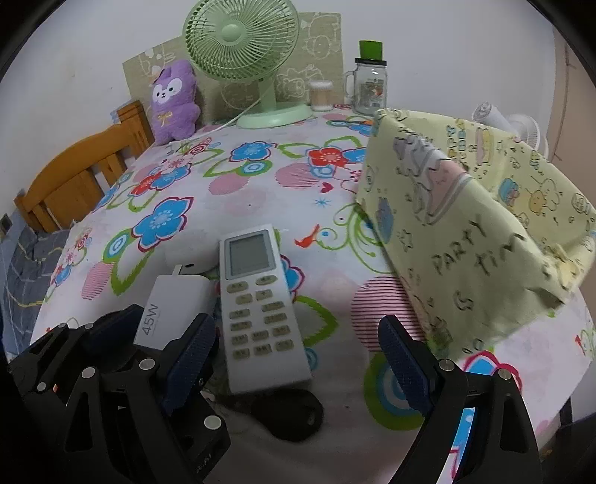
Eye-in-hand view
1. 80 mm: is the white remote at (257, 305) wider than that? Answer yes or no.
no
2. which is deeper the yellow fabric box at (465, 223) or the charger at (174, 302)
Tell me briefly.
Farther: the charger
